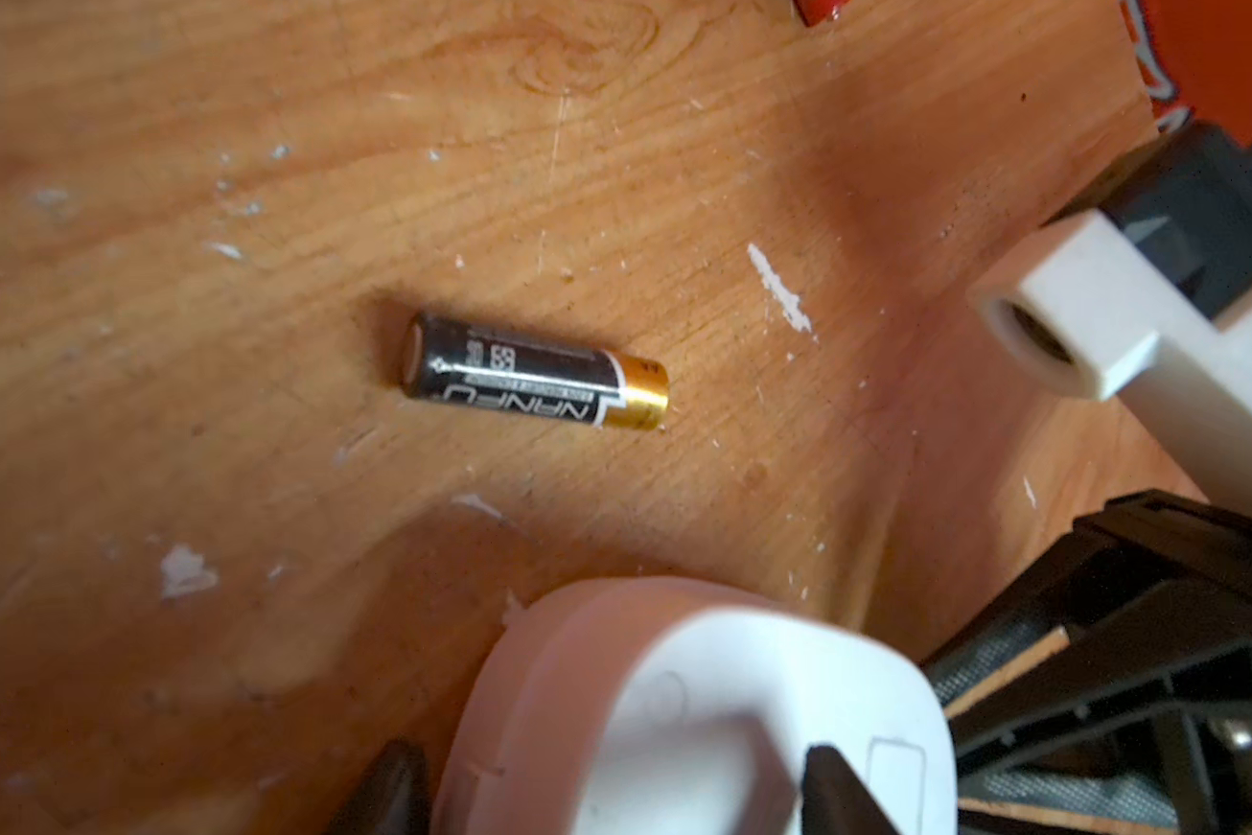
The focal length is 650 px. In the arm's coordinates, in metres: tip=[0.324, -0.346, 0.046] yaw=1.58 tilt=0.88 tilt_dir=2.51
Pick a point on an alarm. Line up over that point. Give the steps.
Alarm: pixel (684, 754)
Going straight down, the gripper lands at: (632, 778)
Error right in the picture ≈ -0.004 m
Error up in the picture ≈ 0.007 m
Picture right, in the arm's axes = (cos(yaw), sin(yaw)) = (cos(1.58), sin(1.58)) = (-0.009, 1.000)
Picture up, in the arm's axes = (-sin(yaw), cos(yaw)) = (-1.000, -0.009)
Move = error right × picture right + error up × picture up = -0.004 × (-0.009, 1.000) + 0.007 × (-1.000, -0.009) = (-0.007, -0.004) m
Target = tip + move = (0.324, -0.346) + (-0.007, -0.004) = (0.317, -0.350) m
Length of the move = √((-0.007)² + (-0.004)²) = 0.008 m
Lined up before the move (within 0.02 m)? 0.008 < 0.02, so yes
